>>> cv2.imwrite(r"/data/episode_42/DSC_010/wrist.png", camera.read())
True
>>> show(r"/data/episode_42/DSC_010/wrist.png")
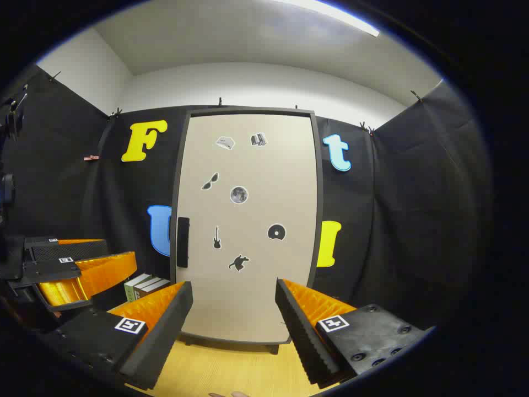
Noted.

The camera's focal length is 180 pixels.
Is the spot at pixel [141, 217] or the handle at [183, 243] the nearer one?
the handle at [183, 243]

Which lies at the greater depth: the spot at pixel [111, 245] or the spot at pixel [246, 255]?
the spot at pixel [111, 245]

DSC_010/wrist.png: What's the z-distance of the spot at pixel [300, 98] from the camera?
about 89.4cm

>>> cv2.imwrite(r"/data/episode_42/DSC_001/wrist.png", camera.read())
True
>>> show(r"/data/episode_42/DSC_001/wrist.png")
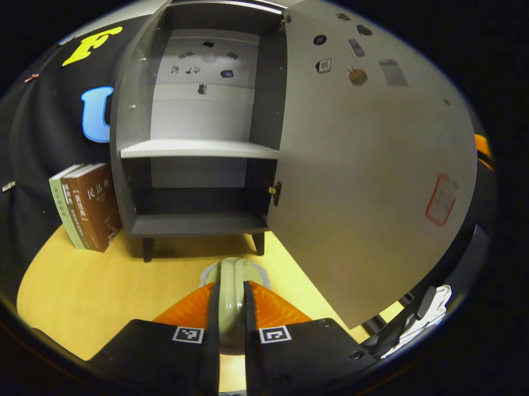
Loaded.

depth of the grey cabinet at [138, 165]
about 37.2cm

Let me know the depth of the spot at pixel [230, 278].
about 12.6cm

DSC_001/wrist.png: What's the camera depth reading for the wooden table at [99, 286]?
about 23.2cm

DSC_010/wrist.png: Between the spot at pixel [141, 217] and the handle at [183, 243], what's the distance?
about 46.7cm

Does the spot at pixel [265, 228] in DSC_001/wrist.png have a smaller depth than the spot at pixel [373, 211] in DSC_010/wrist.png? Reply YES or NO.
YES

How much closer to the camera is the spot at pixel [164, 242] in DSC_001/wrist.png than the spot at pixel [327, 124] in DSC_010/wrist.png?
30.6cm

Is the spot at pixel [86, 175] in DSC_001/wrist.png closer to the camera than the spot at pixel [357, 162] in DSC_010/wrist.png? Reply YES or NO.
YES

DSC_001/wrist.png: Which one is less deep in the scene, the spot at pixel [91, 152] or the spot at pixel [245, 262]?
the spot at pixel [245, 262]

